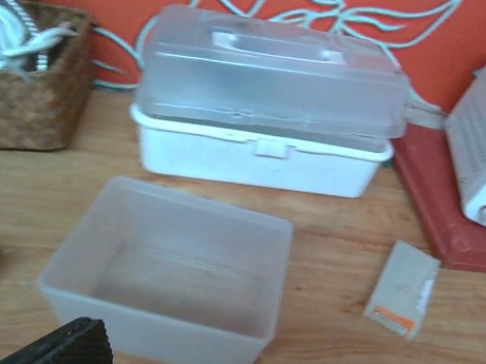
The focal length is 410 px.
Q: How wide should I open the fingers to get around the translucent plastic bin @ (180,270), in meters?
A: 0.145 meters
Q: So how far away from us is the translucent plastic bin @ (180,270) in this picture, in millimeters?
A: 351 millimeters
